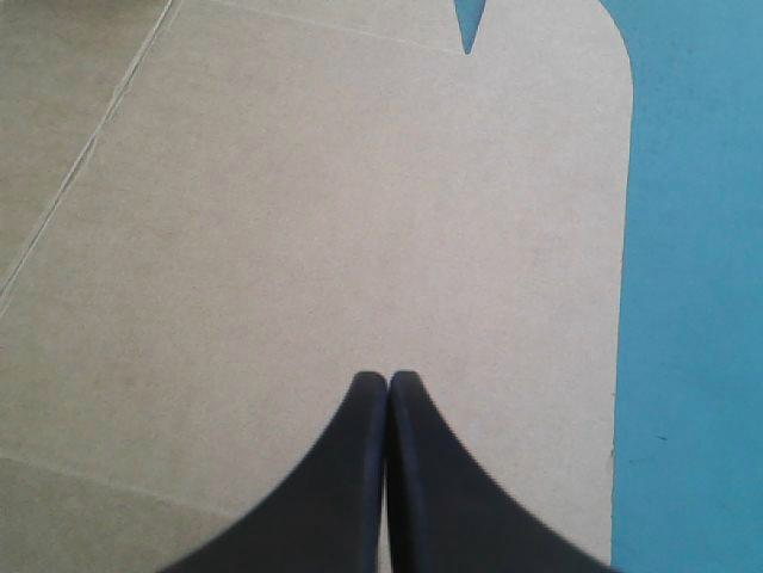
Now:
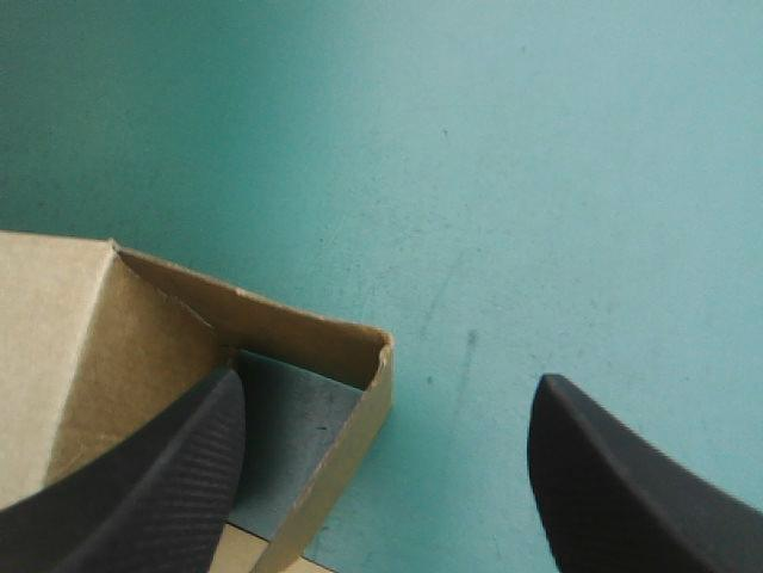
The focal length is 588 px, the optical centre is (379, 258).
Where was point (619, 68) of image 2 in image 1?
out of view
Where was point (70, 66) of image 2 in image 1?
out of view
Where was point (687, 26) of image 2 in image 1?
out of view
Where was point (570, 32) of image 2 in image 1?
out of view
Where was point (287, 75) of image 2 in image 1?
out of view
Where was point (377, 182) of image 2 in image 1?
out of view
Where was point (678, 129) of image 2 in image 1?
out of view
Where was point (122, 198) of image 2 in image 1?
out of view
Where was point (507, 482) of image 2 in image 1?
[585, 178]
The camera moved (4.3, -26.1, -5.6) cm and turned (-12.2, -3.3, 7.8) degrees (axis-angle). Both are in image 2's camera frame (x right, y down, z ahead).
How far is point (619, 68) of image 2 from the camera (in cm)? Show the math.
Same point in image 1: out of view, so can't triangulate
Estimated depth ≈ 42.9 cm
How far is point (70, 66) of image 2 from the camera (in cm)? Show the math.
Same point in image 1: out of view, so can't triangulate
Estimated depth ≈ 44.0 cm
